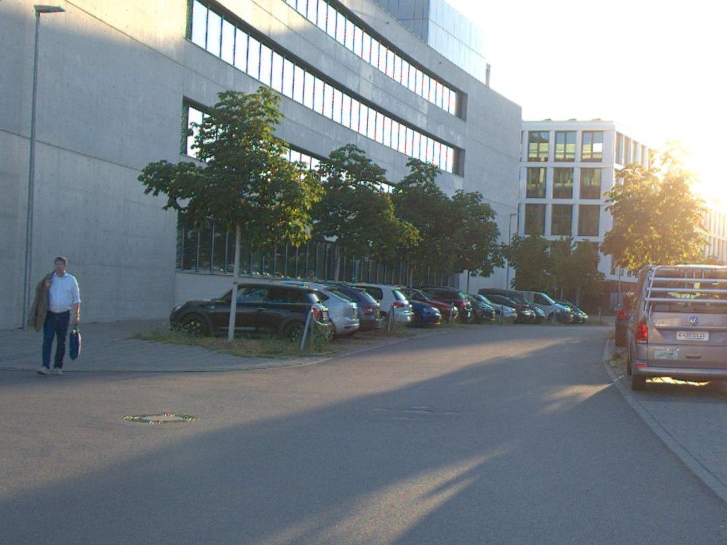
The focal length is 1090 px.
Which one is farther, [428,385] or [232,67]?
[232,67]

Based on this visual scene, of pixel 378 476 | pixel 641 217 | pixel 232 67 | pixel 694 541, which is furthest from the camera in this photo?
pixel 232 67

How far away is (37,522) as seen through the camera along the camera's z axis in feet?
23.9

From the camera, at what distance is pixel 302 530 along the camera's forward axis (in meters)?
7.07

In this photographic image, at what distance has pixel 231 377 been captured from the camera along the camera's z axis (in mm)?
18729

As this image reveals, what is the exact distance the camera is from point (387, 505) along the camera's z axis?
783 centimetres

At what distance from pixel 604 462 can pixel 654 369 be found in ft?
22.8

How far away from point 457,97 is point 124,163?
4125 cm

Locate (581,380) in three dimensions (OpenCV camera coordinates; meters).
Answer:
(3.88, 1.84, 19.06)

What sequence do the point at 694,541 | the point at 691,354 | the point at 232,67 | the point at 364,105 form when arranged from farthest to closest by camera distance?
1. the point at 364,105
2. the point at 232,67
3. the point at 691,354
4. the point at 694,541

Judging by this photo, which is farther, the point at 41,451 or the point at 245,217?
the point at 245,217

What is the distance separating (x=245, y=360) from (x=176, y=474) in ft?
41.0

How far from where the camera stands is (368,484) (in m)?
8.75

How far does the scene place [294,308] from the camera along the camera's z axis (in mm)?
26164

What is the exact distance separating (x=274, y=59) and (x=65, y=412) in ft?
104

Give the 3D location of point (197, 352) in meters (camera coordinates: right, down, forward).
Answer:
(-3.40, 1.58, 22.93)

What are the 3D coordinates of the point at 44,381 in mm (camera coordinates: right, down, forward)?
(-4774, 1578, 16979)

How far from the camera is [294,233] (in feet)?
82.3

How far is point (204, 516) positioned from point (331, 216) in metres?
26.4

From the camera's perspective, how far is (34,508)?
770 cm

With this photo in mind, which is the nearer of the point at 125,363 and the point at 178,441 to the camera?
the point at 178,441

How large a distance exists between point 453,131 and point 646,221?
4690 centimetres

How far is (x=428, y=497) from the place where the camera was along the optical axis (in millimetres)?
8147
